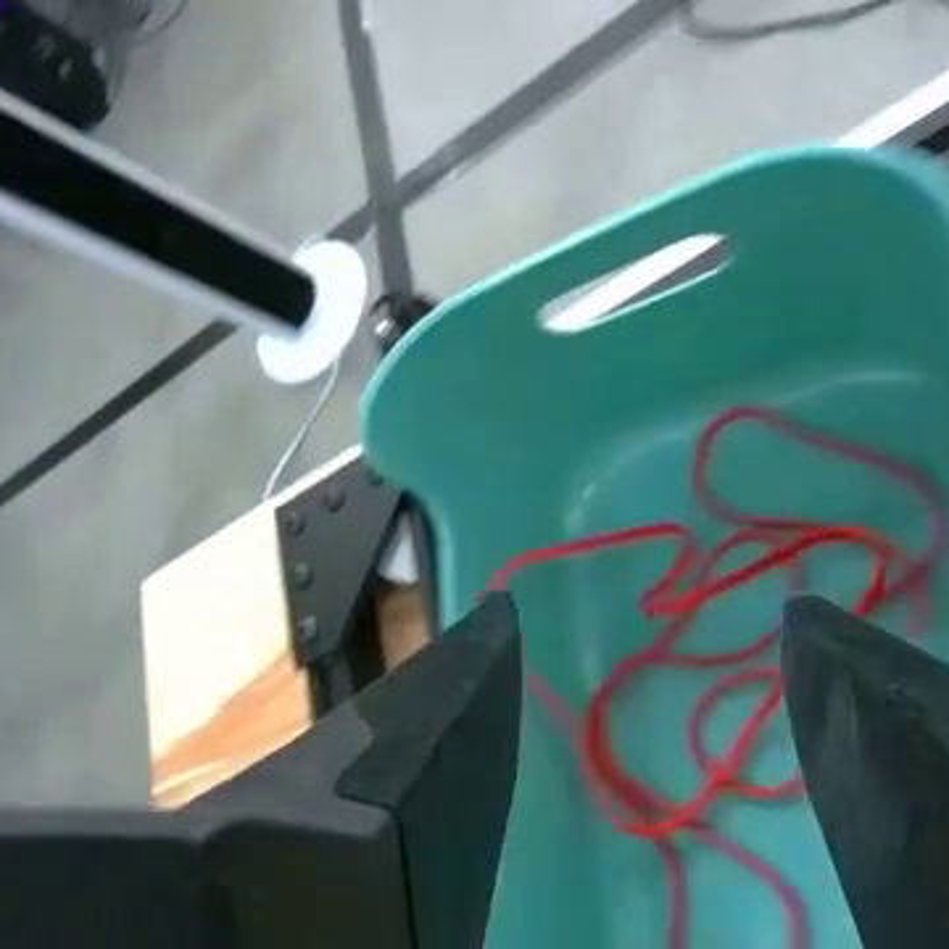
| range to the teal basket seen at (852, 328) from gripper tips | 0.13 meters. |
